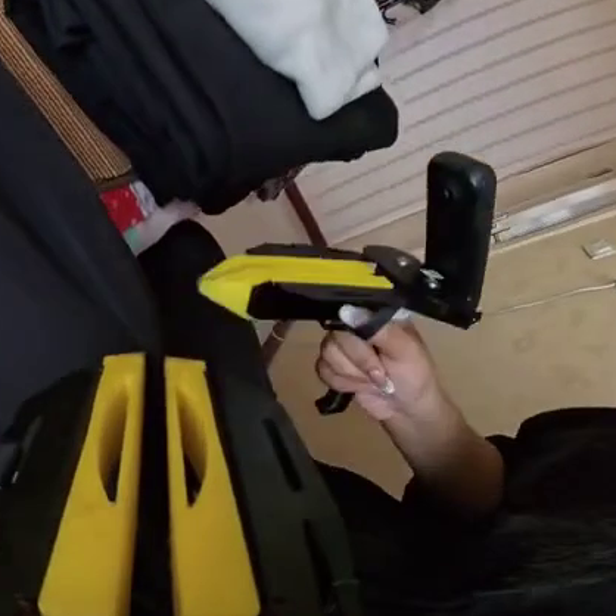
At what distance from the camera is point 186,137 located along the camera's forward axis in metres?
0.37

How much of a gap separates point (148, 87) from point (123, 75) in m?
0.03

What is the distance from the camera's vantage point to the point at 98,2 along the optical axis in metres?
0.28

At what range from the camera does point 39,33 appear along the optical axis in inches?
11.74

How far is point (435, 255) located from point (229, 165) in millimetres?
222

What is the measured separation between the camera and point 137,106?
0.35 metres

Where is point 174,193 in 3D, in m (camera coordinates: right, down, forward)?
(-0.140, -0.129, 0.438)

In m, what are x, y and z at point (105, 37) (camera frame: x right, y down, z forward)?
(-0.157, -0.251, 0.304)

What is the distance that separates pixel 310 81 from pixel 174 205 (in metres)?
0.21

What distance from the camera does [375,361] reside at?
0.939 ft

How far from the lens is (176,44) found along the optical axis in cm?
31.3

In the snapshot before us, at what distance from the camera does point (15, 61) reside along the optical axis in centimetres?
28.6

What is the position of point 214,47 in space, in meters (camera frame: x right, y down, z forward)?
(-0.064, -0.230, 0.327)

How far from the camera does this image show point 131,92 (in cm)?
33.9

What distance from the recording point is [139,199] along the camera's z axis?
0.42 metres

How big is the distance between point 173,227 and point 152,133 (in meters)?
0.13
